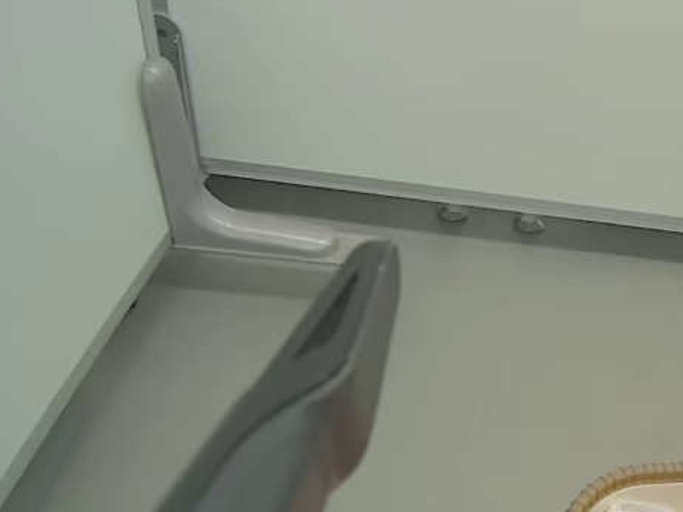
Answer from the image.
1. From this vantage point, how far off is the point at (324,217)?
94.8 cm
2. In terms of distance from the camera, does the point at (192,297) exceed the point at (556,391)?
Yes
3. Could you estimate how far the point at (262,23) is from the camera?
78.7 cm
4. How far into the scene is the point at (406,116), counting from the camera?
80.9 cm
5. Length of the straight line joining the point at (556,391) and the point at (262,23)?
48.4 cm
6. I need to know: is the point at (135,177) over 100 cm from the camera?
No
7. What is the distance between the camera and the point at (116,92)?
65.4 cm
